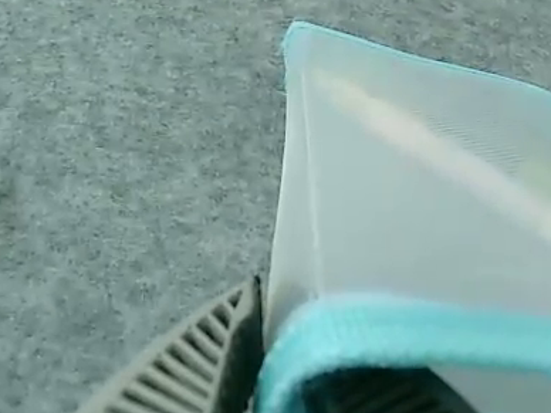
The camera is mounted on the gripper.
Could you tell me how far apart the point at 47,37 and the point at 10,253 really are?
~105 millimeters
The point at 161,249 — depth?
~236 millimeters
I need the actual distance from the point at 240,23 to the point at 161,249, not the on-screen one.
~124 millimeters
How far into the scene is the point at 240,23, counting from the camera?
~304 millimeters
